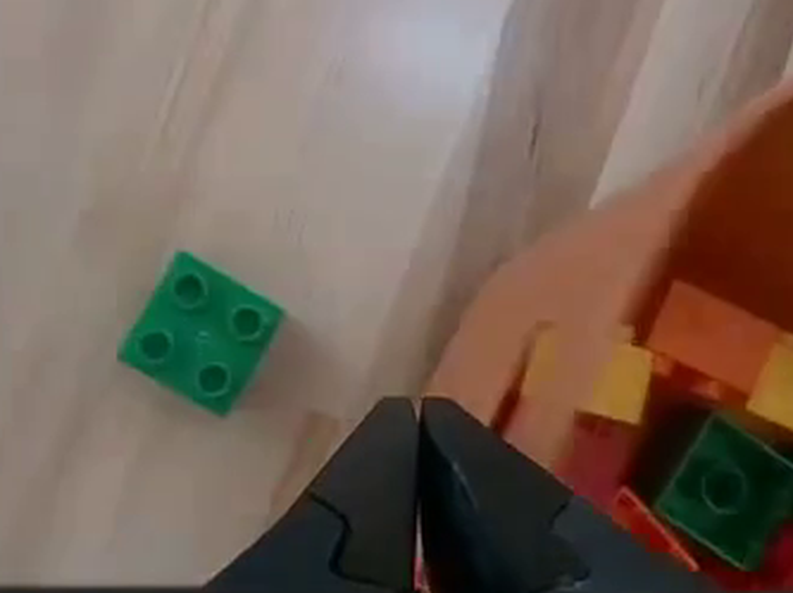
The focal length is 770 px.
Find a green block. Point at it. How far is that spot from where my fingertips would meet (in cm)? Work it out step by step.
Where the fingertips would meet: pixel (421, 437), depth ~ 11.0 cm
Green block: pixel (201, 332), depth ~ 19.4 cm
Ahead = object depth - fingertip depth = 19.4 - 11.0 = 8.4 cm
Right of the fingertips ~ -4.7 cm
Down from the fingertips ~ -1.2 cm
Straight-line distance = sqrt(ahead**2 + right**2 + down**2) = sqrt(8.4**2 + (-4.7)**2 + (-1.2)**2) = 9.7 cm
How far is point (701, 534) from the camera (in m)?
0.205
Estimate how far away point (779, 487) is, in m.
0.205
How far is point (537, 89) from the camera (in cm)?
22.6
